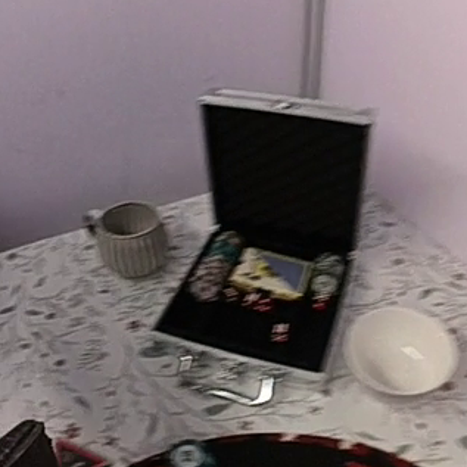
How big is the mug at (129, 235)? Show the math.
Actual size ≈ 10.6 cm
Edge pixels: (118, 205), (146, 276)
Apparent size = √((146 − 118)² + (276 − 205)²) = 76 px
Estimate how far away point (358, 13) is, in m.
0.756
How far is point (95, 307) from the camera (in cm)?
61.7
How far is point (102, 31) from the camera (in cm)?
69.1
